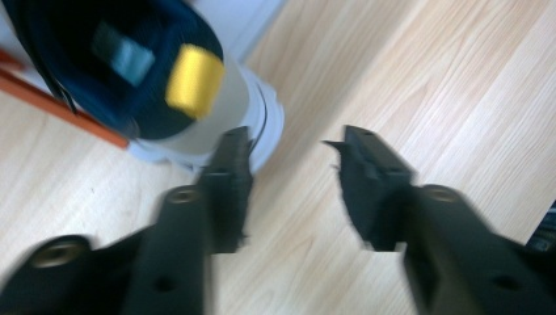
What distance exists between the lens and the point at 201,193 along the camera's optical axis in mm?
78

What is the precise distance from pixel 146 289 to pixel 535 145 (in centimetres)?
26.9

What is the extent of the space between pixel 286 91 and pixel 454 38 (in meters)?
0.14

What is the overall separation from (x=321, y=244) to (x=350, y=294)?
0.04 metres

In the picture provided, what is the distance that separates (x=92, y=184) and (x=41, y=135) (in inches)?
2.32

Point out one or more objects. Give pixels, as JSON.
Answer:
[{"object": "dark shoe", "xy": [150, 79]}]

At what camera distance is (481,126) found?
212 millimetres

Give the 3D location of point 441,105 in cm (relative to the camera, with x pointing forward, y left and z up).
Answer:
(21.5, -12.4, 4.0)

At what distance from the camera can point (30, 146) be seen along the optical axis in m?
0.23

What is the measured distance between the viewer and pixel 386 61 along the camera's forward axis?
22.0cm

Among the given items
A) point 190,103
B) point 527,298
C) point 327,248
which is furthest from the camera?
point 327,248

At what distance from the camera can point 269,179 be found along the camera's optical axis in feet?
0.70

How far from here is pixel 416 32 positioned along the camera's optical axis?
22.2cm

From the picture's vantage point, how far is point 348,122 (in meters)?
0.22

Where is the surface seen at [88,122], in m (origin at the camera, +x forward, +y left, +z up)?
(0.188, 0.126, 0.023)

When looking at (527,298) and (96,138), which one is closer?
(527,298)

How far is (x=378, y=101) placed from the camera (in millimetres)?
217
